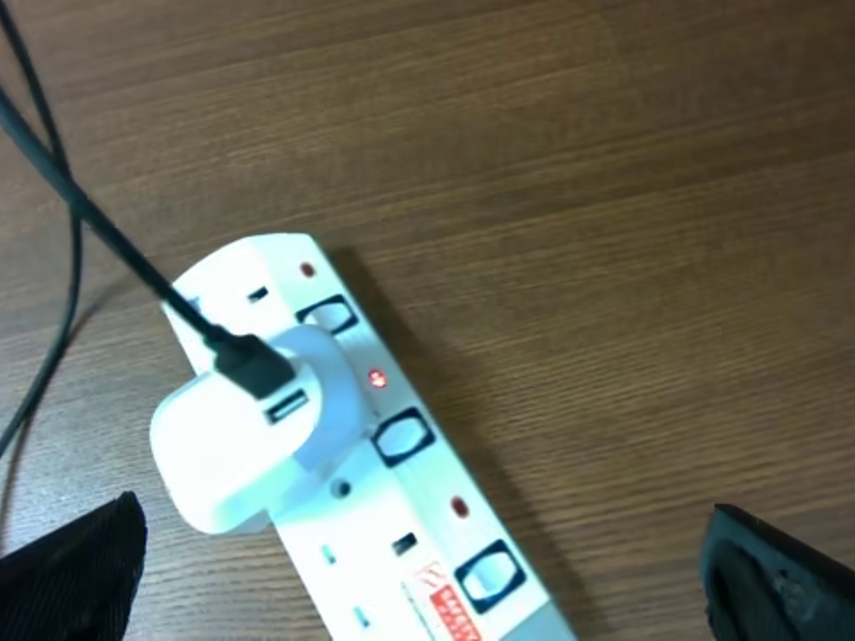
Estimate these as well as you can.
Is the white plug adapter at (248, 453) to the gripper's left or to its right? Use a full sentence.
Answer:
With respect to the fingers, the white plug adapter at (248, 453) is located on the left.
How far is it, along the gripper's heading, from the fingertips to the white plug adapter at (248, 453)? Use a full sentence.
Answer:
Along the tool axis, the white plug adapter at (248, 453) sits beyond the tool tip by 2.7in.
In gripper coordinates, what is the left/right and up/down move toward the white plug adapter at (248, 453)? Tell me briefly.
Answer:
Go 2.1in to the left and 1.5in down.
